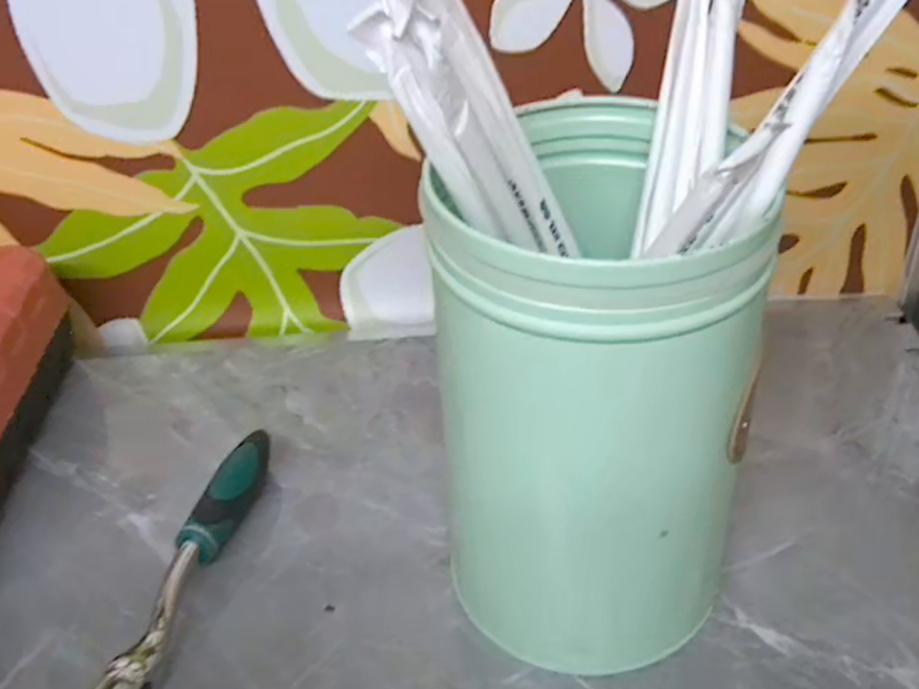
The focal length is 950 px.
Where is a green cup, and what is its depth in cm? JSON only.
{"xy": [602, 352], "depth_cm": 25.6}
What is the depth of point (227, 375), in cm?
47.2
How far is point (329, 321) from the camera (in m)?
0.531
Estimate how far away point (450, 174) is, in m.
0.281
